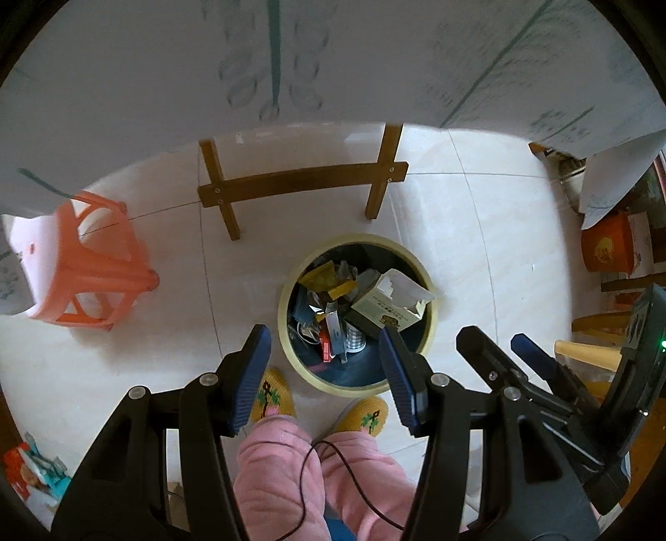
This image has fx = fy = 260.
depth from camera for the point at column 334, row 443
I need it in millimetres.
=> About 485 mm.
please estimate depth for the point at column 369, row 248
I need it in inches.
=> I'd estimate 16.3 in.
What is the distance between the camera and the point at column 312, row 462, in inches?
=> I'd say 15.4 in.
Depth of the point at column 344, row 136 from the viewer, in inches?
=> 28.1 in.
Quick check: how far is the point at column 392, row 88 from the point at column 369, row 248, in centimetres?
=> roughly 33.7 cm
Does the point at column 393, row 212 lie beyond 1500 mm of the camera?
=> No
